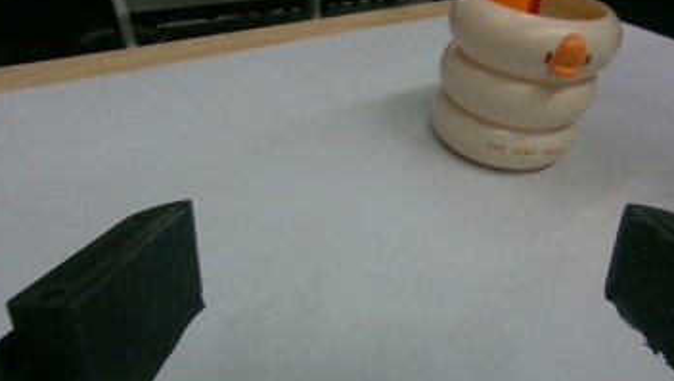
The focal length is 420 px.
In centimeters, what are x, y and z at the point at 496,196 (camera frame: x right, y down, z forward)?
(10.2, 0.4, 25.8)

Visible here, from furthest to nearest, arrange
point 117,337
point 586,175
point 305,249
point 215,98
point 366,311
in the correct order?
point 215,98 > point 586,175 > point 305,249 > point 366,311 > point 117,337

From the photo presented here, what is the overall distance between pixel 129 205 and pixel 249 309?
0.101m

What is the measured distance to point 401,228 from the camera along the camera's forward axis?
233 millimetres

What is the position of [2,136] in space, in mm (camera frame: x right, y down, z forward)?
(-214, -34, 281)

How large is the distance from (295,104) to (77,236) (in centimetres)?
17.7

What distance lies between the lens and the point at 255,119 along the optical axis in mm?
313

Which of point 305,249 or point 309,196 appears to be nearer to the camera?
point 305,249

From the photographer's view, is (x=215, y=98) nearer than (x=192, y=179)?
No

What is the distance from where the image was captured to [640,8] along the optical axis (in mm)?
1020

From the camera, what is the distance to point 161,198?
0.244 metres

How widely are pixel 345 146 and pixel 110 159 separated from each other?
15.0cm

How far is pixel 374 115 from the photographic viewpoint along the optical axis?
12.82 inches

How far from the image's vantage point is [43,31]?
155.3cm

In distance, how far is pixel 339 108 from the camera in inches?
13.11

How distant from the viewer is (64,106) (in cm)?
31.5

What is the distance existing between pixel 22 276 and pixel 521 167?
11.08 inches
